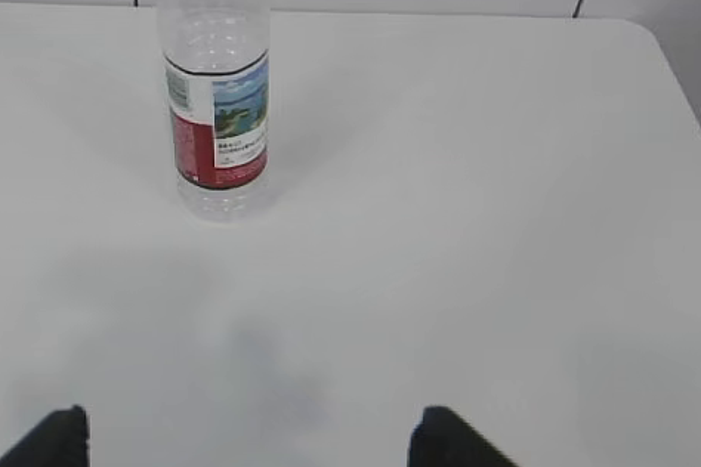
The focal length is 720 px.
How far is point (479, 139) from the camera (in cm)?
55.6
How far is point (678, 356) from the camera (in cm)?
43.2
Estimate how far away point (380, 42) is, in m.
0.63
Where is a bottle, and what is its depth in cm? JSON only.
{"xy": [215, 89], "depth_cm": 41.1}
